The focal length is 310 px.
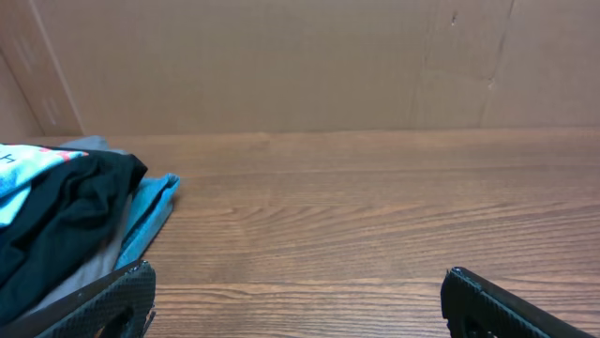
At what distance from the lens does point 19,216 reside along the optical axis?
0.772 ft

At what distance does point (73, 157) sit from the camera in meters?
0.298

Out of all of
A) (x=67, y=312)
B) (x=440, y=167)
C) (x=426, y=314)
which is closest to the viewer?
(x=67, y=312)

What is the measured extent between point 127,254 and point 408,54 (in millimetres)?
532

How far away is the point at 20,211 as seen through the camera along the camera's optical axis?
23.9 cm

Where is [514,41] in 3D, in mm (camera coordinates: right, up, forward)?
(383, 231, 543)

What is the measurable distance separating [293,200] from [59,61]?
0.504m

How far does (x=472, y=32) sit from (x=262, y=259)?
1.727 feet

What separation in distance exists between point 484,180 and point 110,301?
49.3 cm

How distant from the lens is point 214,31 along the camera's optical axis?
0.522 meters

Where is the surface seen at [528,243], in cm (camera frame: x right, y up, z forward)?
(25.3, -8.2, 33.6)

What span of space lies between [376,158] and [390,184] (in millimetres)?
81

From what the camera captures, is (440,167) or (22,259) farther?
(440,167)

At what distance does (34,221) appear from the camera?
0.235 m

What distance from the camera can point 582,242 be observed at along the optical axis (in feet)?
1.102

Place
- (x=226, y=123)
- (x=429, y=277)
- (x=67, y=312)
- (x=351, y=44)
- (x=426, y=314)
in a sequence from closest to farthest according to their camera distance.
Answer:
(x=67, y=312) < (x=426, y=314) < (x=429, y=277) < (x=351, y=44) < (x=226, y=123)

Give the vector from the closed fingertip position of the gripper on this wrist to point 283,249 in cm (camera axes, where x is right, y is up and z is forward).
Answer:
(-1.9, -5.4, 24.4)

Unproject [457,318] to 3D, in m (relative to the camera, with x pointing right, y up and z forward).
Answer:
(0.045, -0.043, 0.088)

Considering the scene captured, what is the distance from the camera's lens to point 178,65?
1.805ft

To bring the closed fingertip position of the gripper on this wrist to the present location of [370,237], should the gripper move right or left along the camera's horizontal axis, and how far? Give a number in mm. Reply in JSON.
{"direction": "right", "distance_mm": 81}

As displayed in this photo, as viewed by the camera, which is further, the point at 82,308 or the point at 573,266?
the point at 573,266

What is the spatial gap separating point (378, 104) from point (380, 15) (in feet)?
0.518

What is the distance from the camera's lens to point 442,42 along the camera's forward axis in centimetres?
54.0

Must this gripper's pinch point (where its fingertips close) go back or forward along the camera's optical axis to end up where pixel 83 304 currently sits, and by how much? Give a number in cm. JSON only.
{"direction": "back", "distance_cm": 3.0}

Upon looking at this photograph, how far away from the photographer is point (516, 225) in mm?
363

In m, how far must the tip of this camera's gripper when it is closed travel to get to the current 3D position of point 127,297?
0.048

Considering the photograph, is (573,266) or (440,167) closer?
(573,266)
